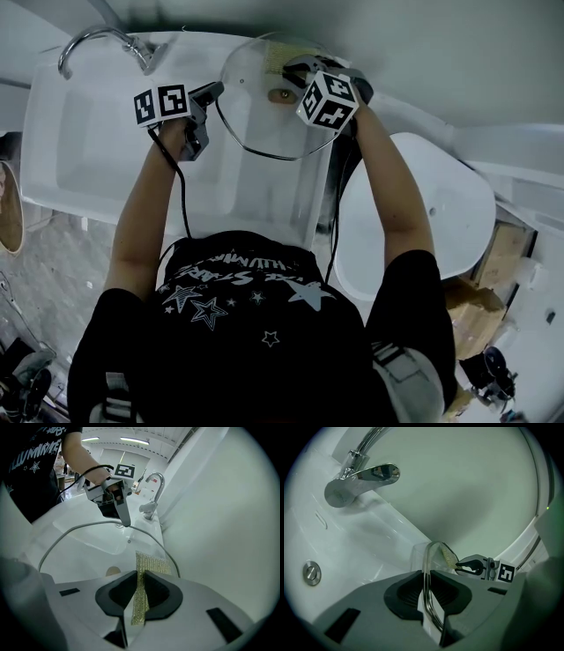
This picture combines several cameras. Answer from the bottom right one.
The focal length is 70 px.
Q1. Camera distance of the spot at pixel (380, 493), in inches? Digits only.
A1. 8.8

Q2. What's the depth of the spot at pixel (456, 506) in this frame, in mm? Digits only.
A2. 279

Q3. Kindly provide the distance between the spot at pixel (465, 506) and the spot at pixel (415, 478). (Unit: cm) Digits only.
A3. 26.1

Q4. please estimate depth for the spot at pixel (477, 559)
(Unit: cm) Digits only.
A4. 18.2

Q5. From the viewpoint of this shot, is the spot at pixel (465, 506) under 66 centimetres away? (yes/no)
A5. yes

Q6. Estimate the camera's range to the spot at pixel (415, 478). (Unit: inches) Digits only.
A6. 8.2

